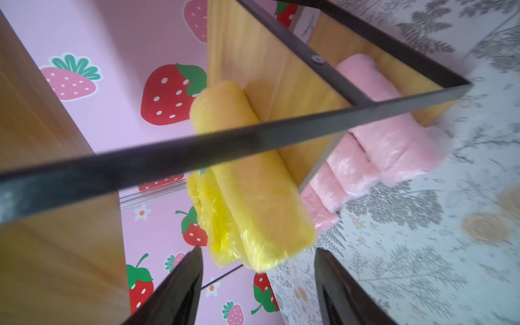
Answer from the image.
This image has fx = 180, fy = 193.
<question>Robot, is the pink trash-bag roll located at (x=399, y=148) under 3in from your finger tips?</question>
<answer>no</answer>
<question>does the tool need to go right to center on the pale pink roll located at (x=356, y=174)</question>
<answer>yes</answer>
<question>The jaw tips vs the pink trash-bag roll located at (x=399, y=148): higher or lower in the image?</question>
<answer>lower</answer>
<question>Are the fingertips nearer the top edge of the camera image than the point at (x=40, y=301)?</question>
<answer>yes</answer>
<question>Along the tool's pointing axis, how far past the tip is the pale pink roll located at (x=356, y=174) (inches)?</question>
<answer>5.1</answer>
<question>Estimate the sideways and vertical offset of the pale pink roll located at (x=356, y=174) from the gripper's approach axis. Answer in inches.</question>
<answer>4.7 to the right / 1.0 down</answer>
